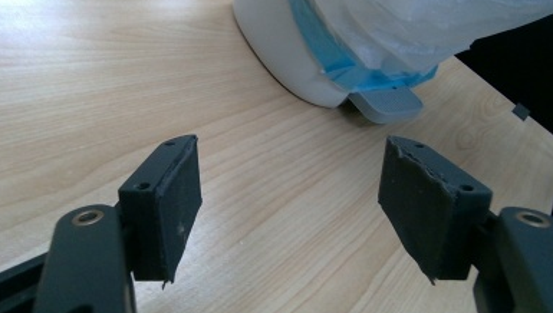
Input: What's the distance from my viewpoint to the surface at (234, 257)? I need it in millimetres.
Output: 157 mm
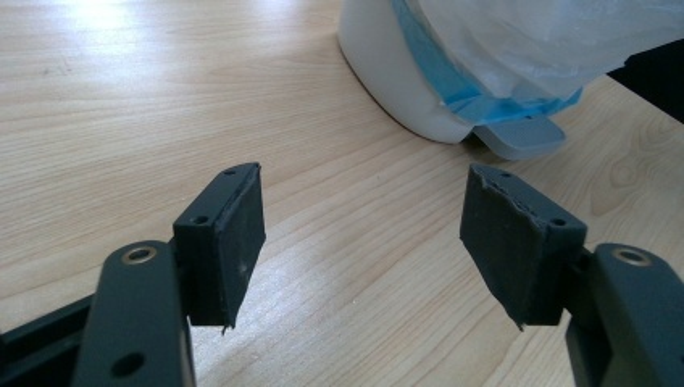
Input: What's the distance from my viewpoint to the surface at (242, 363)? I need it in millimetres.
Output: 136 mm
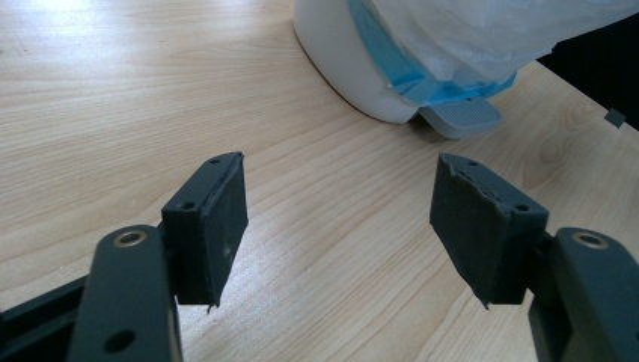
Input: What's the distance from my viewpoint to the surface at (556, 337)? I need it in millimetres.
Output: 66 mm
